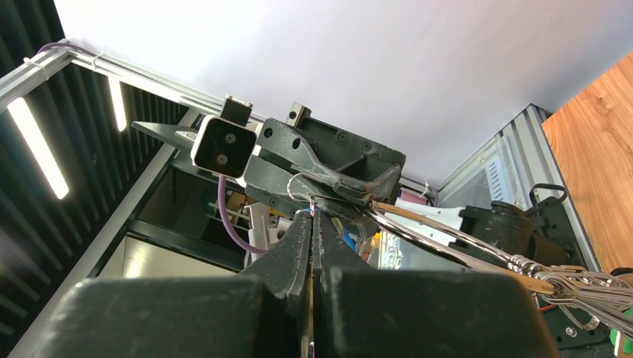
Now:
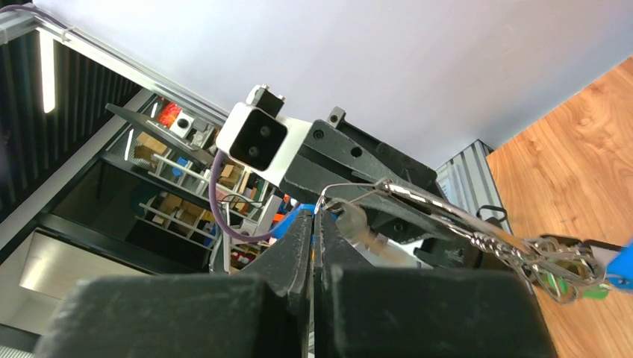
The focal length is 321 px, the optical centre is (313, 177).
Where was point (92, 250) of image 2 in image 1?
[173, 249]
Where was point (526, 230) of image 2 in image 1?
[596, 210]
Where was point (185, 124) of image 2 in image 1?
hidden
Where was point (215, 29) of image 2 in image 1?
[222, 31]
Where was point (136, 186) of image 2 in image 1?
[205, 188]
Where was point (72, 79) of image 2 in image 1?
[138, 101]
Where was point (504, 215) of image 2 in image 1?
[564, 194]
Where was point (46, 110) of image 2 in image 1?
[120, 129]
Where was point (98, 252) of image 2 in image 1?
[178, 251]
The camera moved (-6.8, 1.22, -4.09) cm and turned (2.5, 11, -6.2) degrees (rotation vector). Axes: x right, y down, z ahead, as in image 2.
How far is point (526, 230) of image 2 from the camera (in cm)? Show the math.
Same point in image 1: (596, 210)
Lens distortion: small
Corrected for the turn = (596, 210) rotated by (-2.5, -11, 6.2) degrees = (498, 243)
Parallax in x = 498 - 526 = -28 px
Pixels from centre = 498 - 313 = 185 px
Depth = (focal length * move right - pixels from centre * move ahead) / parallax = (321 * (-6.8) - 185 * (-4.09)) / (-28) = (-2182.8 - (-756.65)) / (-28) = -1426.15 / (-28) = 50.9 cm
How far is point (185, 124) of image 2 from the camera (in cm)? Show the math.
Same point in image 1: hidden, so can't triangulate
Depth by eye ~ 74.6 cm
